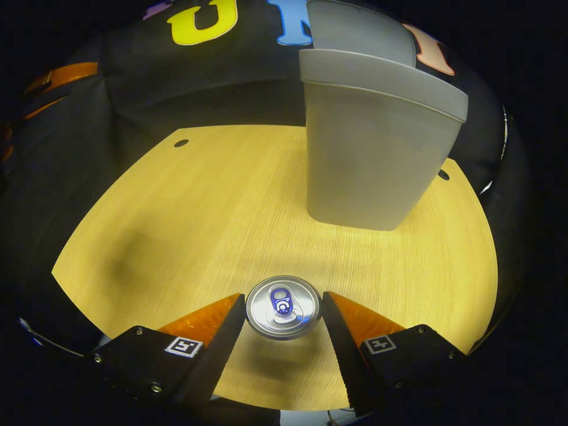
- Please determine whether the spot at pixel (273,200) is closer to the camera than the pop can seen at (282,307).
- No
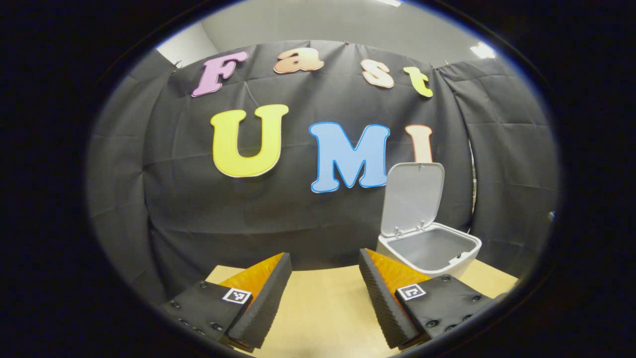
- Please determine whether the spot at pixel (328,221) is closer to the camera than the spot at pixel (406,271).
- No
